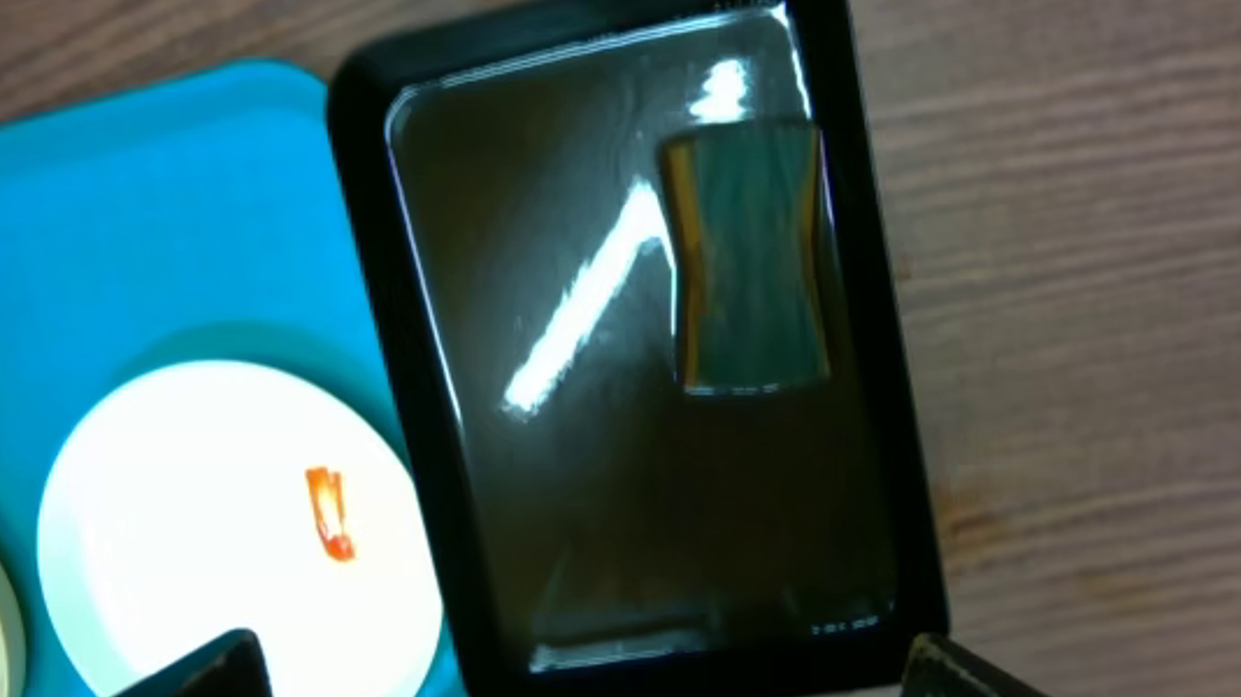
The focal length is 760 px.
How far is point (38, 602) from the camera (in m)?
0.36
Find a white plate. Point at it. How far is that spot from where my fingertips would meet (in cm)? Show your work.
Where the fingertips would meet: at (579, 673), depth ~ 9.5 cm
White plate: at (182, 549), depth ~ 34.7 cm
Forward = object depth - fingertip depth = 34.7 - 9.5 = 25.2 cm
Right of the fingertips ~ -18.4 cm
Down from the fingertips ~ 3.6 cm
Straight-line distance = sqrt(forward**2 + right**2 + down**2) = sqrt(25.2**2 + (-18.4)**2 + 3.6**2) = 31.4 cm
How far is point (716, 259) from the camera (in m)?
0.28
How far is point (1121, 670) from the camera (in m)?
0.31
